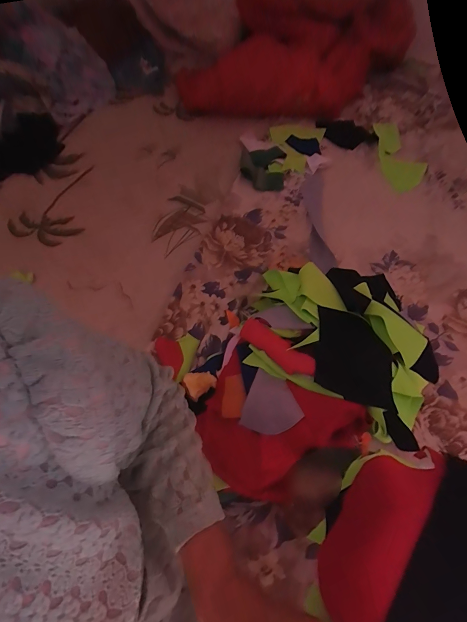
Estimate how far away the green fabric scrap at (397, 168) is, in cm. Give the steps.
Edge pixels: (372, 126), (418, 184)
Physical size: about 21.0 cm
Size in the image = sqrt((418 - 372)^2 + (184 - 126)^2) = 74 px
Focal length: about 310 px
Distance from the camera = focal length * physical size / size in the image = 310 * 21.0 / 74 = 88.0 cm
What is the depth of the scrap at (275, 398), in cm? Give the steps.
Edge pixels: (247, 394), (303, 417)
Physical size: about 9.8 cm
Size in the image = sqrt((303 - 247)^2 + (417 - 394)^2) = 61 px
Distance from the camera = focal length * physical size / size in the image = 310 * 9.8 / 61 = 49.8 cm
